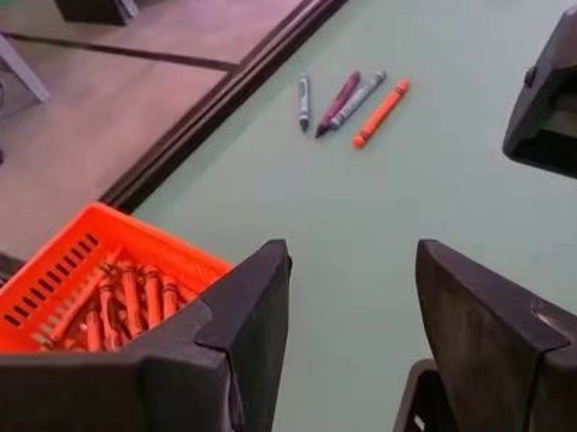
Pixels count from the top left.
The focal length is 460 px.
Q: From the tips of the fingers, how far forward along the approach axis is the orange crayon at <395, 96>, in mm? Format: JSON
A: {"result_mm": 283}
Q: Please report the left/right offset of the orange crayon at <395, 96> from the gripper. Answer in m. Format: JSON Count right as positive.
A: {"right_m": 0.059}
